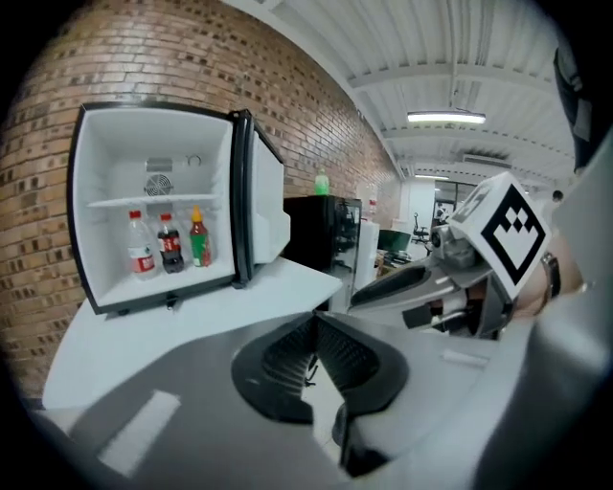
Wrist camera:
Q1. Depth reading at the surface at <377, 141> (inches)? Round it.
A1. 90in

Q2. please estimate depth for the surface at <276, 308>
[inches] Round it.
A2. 13in

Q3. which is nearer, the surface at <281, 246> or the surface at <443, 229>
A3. the surface at <443, 229>

